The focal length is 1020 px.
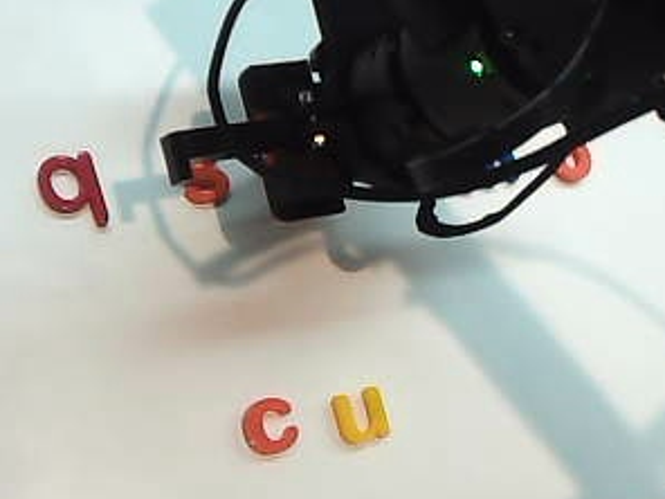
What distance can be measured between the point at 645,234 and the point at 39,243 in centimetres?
30.1

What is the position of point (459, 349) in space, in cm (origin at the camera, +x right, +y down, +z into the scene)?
(6.0, 4.7, 47.8)

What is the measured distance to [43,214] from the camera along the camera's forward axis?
43.5 cm

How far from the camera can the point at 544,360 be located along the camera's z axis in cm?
49.0

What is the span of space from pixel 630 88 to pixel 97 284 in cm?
26.2

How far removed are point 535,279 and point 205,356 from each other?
169 millimetres

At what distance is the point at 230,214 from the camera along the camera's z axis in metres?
0.460

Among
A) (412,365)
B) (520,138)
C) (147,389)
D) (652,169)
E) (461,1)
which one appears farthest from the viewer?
(652,169)

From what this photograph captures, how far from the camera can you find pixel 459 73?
0.291 meters

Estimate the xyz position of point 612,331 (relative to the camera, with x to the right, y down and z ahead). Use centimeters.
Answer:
(14.2, 4.2, 50.7)

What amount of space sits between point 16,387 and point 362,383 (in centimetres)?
14.1

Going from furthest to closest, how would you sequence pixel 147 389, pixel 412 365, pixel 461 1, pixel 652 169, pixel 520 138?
1. pixel 652 169
2. pixel 412 365
3. pixel 147 389
4. pixel 520 138
5. pixel 461 1

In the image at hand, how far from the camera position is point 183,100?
18.42 inches

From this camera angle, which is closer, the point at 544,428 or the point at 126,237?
the point at 126,237

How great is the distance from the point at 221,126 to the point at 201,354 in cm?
11.5

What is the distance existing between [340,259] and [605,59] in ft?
0.806

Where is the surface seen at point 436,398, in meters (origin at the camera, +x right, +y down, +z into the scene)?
(0.048, 0.069, 0.467)

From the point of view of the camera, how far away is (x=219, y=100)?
45.5cm

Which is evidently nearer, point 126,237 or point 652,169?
point 126,237

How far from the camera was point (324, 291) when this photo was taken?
0.464 meters

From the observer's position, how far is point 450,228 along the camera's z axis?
0.450m

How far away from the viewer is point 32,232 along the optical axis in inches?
17.01

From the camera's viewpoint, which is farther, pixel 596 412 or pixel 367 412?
pixel 596 412
